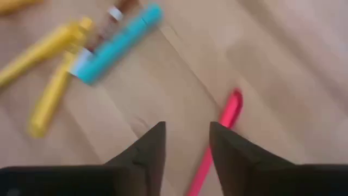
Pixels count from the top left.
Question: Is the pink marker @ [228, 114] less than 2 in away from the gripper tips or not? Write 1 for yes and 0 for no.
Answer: 0

